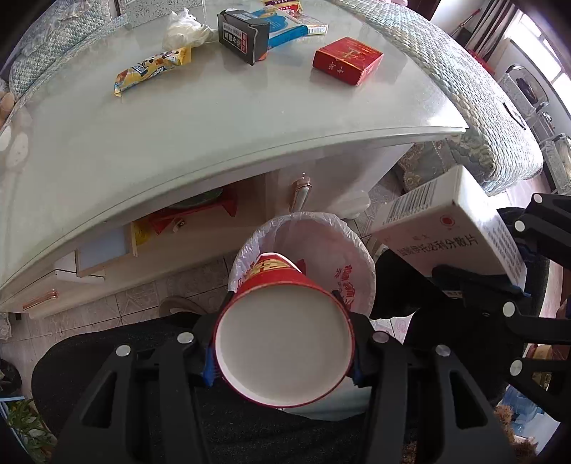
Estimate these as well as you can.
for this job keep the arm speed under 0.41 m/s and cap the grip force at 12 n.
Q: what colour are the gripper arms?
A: the gripper arms are black.
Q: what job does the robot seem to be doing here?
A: it looks like it's clearing rubbish off the table and into the bin.
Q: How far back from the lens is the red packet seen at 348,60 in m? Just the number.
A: 0.164
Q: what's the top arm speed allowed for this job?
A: 0.41 m/s
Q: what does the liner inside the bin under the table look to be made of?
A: thin plastic
